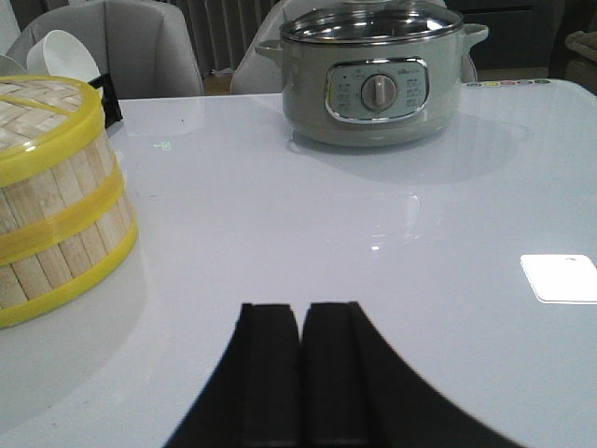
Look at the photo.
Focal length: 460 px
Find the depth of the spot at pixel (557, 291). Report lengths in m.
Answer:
Somewhere near 0.352 metres.
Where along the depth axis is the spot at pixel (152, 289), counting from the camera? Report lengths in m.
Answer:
About 0.391 metres.
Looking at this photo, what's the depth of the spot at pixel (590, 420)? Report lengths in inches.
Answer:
About 10.3 inches.
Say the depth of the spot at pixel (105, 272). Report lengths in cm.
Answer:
Its depth is about 40.8 centimetres.
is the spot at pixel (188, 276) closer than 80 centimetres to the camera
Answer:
yep
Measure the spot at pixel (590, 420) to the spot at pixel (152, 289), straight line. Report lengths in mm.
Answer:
Approximately 320 millimetres.
